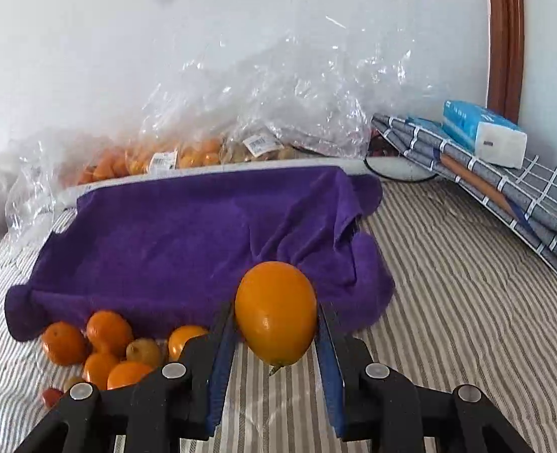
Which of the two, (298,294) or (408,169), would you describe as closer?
(298,294)

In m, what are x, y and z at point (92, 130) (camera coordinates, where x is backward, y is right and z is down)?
(-0.508, -0.362, -0.189)

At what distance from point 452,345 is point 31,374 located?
1.194ft

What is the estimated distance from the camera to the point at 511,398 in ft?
0.486

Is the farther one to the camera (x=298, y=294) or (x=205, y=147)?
(x=205, y=147)

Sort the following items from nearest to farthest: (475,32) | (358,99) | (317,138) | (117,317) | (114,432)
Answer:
(114,432) < (117,317) < (358,99) < (317,138) < (475,32)

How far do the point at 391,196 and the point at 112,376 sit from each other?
35.0 centimetres

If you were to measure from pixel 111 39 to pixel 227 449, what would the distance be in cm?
60.5

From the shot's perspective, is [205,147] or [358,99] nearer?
[358,99]

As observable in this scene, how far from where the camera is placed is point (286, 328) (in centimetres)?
10.0

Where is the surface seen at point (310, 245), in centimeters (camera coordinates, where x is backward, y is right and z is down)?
(-29.0, 3.0, 1.8)

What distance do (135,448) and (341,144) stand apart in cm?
37.8

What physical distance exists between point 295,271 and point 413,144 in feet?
1.045

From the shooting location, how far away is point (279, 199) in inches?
14.11

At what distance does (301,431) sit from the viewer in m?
0.165

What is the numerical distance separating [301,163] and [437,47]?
371 mm

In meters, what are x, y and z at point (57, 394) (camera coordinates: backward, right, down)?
(-0.164, -0.167, 0.126)

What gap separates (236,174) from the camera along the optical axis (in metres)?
0.376

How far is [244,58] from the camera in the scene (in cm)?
45.0

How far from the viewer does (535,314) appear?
0.653 ft

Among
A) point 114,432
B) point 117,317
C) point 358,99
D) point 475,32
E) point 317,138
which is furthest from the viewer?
point 475,32

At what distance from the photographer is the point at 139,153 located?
1.595 ft

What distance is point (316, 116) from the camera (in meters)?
0.410
